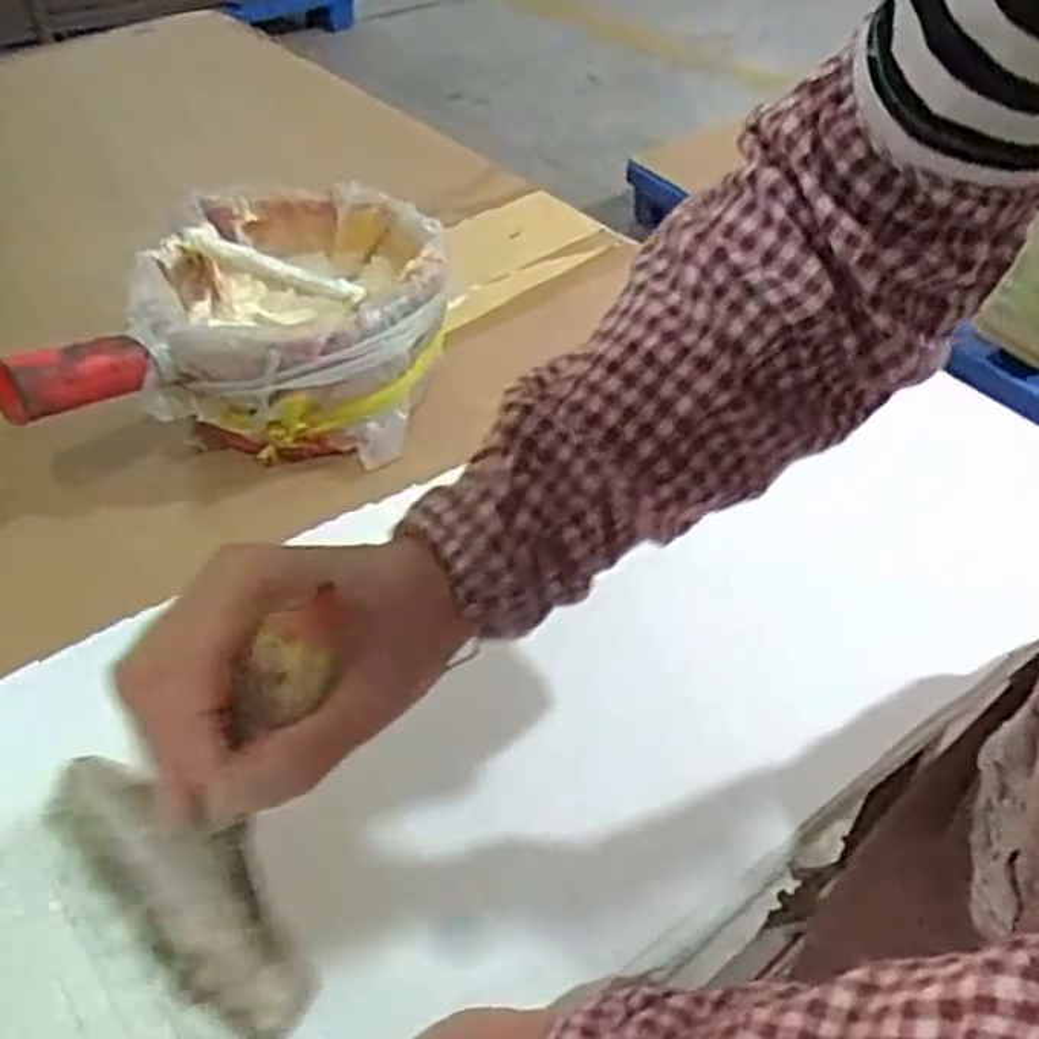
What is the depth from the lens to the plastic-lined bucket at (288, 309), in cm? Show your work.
Edge pixels: (127, 324), (444, 324)
Real size across the view ~ 21.6 cm
Size in pixels = 444 - 127 = 317 px
Focal length ~ 970 px
Distance from the camera = focal length * real size / size in pixels = 970 * 21.6 / 317 = 66.1 cm
